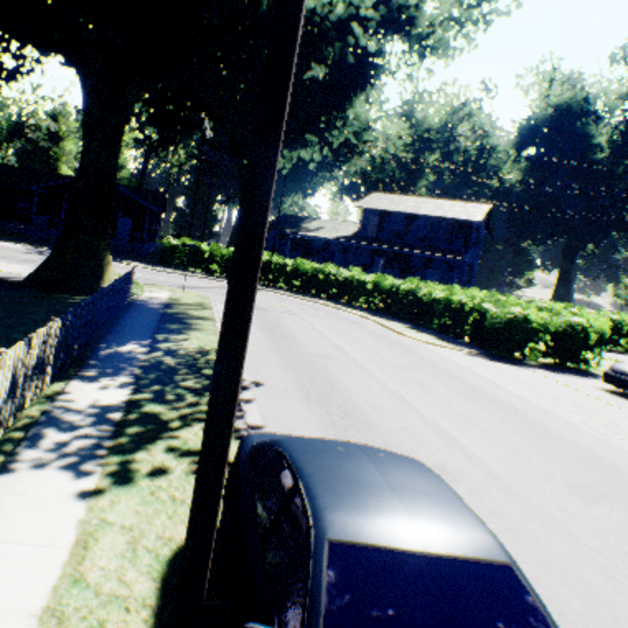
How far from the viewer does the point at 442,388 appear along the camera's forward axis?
15861 millimetres

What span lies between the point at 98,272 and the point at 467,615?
1936 centimetres

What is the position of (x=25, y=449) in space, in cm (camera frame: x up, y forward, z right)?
(-175, 664, -377)

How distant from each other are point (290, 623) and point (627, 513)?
815 centimetres

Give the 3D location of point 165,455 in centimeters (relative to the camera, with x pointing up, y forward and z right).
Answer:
(-195, 740, -211)

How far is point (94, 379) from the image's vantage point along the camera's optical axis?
988 cm

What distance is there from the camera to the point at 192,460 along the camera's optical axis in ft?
24.4

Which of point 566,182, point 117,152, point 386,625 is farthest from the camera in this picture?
point 566,182

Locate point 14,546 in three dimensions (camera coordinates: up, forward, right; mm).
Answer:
(-2154, 4838, -2811)

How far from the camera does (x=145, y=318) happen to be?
55.3 ft

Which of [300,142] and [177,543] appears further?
[300,142]

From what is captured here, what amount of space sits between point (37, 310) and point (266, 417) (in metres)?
9.30

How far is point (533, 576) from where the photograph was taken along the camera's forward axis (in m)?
6.86

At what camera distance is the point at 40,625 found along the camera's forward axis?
4.08 meters

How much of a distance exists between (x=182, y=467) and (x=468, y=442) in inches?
250

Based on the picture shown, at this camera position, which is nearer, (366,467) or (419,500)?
(419,500)

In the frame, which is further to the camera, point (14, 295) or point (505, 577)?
point (14, 295)

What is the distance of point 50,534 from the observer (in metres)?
5.13

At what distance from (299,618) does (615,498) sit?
8.67 meters

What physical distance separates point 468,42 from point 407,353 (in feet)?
43.3

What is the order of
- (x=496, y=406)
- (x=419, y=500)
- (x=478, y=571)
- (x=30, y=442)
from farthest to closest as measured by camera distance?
(x=496, y=406), (x=30, y=442), (x=419, y=500), (x=478, y=571)

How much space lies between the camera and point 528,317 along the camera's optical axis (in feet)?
81.2

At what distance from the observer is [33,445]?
6782 millimetres
